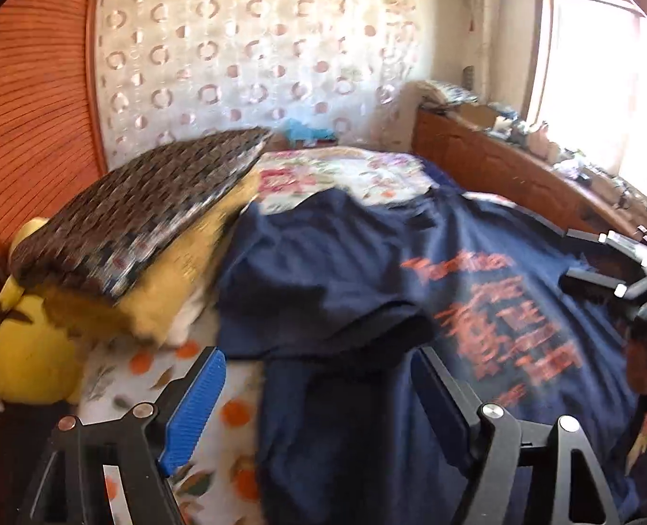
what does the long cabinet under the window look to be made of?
reddish-brown wood

Estimate the camera's range to the surface at (401,131).
208.6 centimeters

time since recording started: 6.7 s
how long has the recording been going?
6.7 s

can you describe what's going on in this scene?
a dark blue t-shirt with orange-red lettering is spread out on a bed with a patterned cover, and black gripper jaws reach in from the bottom of the view. folded brown and yellow bedding is piled on the left. behind it there's a wall with circle patterns, plus a wooden cabinet with clutter on top by a bright window.

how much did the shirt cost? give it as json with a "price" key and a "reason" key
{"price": null, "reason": "can't tell the price from a photo"}

camera to the surface at (528,97) distance pls
140.4 centimeters

Along the viewing direction, how far away is the cluttered wooden dresser at (515,168)?
134.1 centimeters

Which is farther away in this picture, the surface at (112,293) or the surface at (479,140)?
the surface at (479,140)

